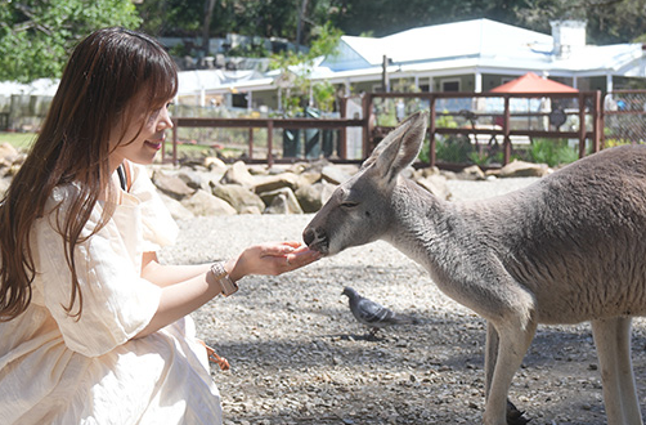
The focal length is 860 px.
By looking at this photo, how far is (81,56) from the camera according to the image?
7.50 ft

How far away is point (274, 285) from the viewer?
261 inches

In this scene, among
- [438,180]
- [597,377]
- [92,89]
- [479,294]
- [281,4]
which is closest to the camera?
[92,89]

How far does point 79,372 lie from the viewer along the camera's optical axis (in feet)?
7.45

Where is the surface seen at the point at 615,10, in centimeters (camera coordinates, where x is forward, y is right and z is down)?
(2168, 733, -504)

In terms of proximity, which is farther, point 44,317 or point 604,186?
point 604,186

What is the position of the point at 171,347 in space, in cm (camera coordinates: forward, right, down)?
(247, -43, 39)

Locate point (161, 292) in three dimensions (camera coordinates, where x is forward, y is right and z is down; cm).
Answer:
(239, -45, 22)

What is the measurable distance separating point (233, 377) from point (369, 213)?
173 centimetres

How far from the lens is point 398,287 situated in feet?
21.6

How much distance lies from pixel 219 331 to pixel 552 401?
7.16ft

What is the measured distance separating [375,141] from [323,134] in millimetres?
1568

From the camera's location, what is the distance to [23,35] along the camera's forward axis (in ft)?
72.1

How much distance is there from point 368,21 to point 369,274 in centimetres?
4930

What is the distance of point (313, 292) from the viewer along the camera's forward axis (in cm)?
636

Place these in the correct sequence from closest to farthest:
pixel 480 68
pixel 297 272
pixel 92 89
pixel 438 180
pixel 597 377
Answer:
1. pixel 92 89
2. pixel 597 377
3. pixel 297 272
4. pixel 438 180
5. pixel 480 68

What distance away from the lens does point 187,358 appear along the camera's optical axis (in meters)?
2.55

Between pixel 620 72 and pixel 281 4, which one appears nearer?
pixel 620 72

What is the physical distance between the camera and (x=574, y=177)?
9.59ft

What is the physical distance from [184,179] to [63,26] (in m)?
12.8

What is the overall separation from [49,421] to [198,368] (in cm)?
48

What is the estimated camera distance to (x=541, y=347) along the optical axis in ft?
16.0
